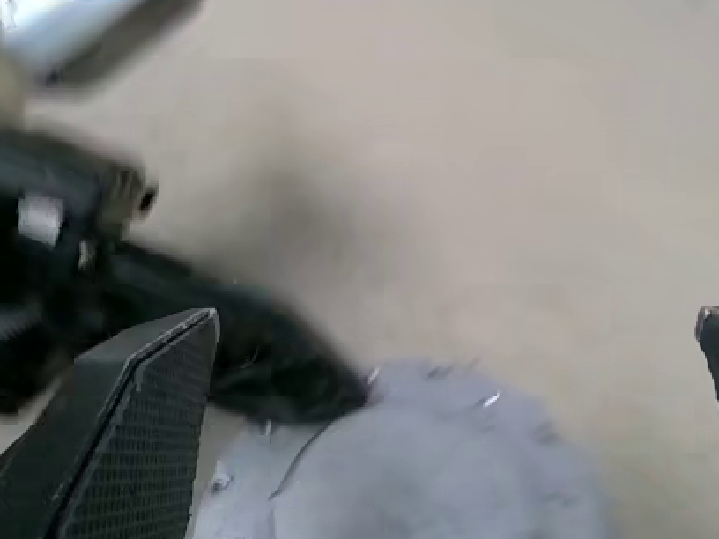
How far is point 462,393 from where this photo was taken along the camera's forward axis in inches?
6.83

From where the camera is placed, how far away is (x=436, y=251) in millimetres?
232

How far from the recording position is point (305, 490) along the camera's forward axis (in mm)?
157

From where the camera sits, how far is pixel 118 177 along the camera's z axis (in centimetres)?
13.7

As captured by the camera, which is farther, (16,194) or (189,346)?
(16,194)

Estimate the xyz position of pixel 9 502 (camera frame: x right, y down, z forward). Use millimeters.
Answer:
(-30, 20, 60)

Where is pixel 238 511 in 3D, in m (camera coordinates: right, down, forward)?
(-0.027, 0.054, 0.156)

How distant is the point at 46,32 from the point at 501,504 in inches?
5.45

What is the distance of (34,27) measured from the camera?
5.49 inches

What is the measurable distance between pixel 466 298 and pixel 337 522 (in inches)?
3.54

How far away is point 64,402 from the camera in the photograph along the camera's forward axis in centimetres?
7.1

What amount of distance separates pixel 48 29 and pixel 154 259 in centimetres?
5.3

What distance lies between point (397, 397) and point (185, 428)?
9.0 centimetres

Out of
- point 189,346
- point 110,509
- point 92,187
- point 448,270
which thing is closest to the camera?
point 110,509

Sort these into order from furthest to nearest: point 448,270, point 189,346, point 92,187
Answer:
point 448,270 > point 92,187 > point 189,346

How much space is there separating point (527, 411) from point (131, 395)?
0.120m

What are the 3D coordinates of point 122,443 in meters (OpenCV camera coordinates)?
(-0.023, 0.017, 0.068)

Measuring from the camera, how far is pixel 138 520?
0.234ft

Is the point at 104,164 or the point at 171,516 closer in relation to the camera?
the point at 171,516

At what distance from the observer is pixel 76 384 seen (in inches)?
2.92

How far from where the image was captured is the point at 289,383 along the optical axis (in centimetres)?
16.4

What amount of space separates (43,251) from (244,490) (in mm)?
68

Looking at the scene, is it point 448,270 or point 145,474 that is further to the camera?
point 448,270
